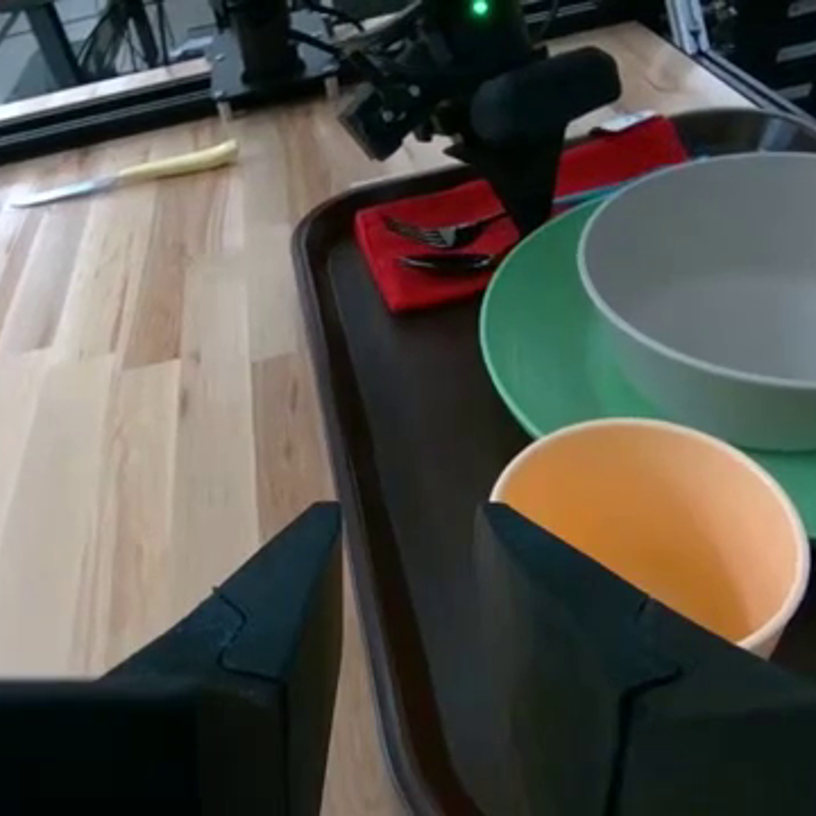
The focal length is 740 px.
> Are the gripper and the cup aligned to within 0.05 m?
1. No
2. Yes
1
> Fingertips to the fork at [449, 236], what's the distance?
1. 0.087 m
2. 0.187 m
3. 0.404 m
3
> How far away is the pale grey bowl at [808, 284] from the hand's fingertips?
1. 0.672 m
2. 0.357 m
2
> How far does the cup lie from the point of view of this shot?
1. 0.457 m
2. 0.134 m
3. 0.248 m
3
